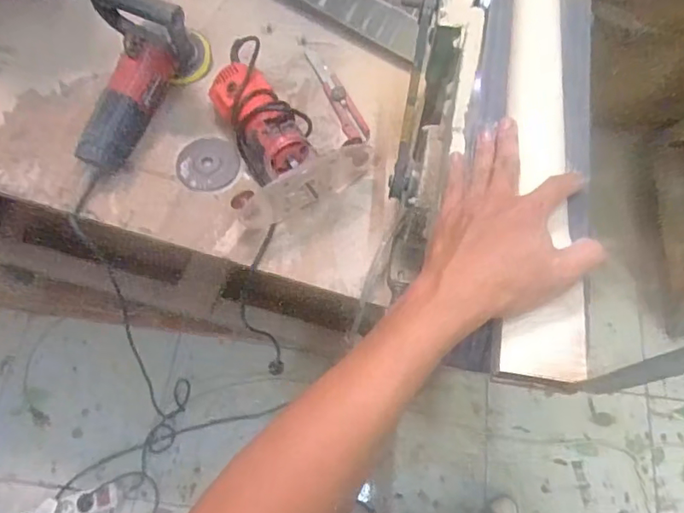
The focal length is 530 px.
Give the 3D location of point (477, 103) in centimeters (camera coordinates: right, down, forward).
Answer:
(12.3, -13.9, 48.4)

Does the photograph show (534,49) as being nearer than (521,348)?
No

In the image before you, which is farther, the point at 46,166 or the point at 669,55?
the point at 669,55

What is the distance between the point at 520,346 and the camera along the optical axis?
36.3cm

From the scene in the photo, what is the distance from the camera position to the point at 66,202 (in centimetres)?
74.0

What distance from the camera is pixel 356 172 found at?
0.754m

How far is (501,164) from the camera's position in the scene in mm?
429

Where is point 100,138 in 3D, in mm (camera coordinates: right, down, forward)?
(-324, -158, 713)

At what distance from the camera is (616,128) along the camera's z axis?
1.428 metres

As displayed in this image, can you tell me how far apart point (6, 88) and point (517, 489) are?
1292mm

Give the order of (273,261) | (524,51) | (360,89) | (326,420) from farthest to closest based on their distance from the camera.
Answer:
(360,89)
(273,261)
(524,51)
(326,420)

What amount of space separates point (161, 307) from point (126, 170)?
2.202ft

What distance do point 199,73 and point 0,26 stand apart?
34.9 centimetres

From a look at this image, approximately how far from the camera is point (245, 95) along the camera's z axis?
0.734m

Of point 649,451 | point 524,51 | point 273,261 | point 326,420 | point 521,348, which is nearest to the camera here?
point 326,420

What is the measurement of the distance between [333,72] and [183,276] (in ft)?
1.920

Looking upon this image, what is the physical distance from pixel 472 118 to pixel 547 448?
106.2 cm

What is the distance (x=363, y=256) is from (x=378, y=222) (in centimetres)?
5.5

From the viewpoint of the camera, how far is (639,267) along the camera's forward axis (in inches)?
58.70

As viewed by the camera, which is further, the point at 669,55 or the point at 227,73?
the point at 669,55

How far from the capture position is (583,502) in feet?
4.040

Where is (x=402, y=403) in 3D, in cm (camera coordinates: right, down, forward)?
(3.6, 8.8, 31.7)

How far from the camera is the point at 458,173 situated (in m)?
0.444
